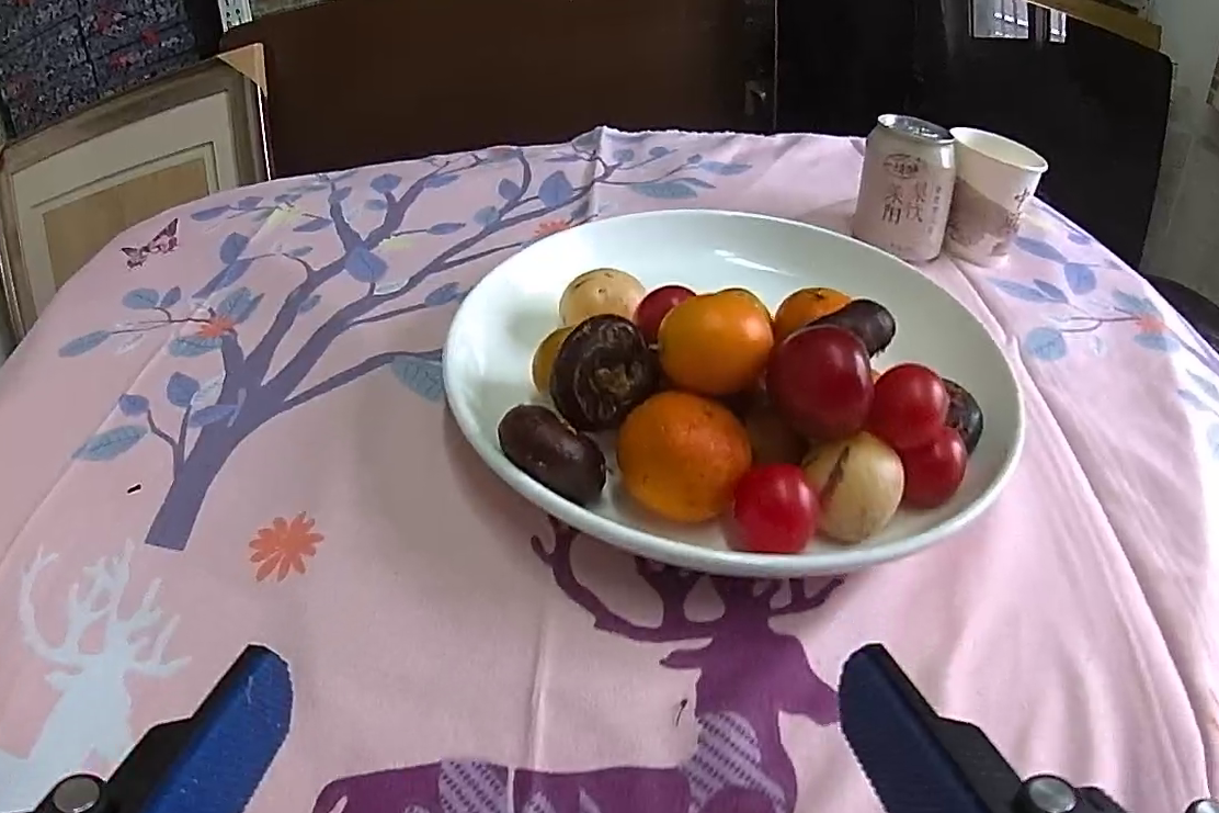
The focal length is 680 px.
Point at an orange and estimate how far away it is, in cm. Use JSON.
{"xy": [680, 443], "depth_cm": 21.9}
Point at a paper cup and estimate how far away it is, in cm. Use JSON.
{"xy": [997, 171], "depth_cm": 34.1}
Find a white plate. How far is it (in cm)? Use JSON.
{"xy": [710, 250], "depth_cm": 36.8}
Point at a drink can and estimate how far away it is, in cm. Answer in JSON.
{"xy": [899, 216], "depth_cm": 37.8}
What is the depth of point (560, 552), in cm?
24.3
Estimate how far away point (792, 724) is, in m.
0.190
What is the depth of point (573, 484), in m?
0.228
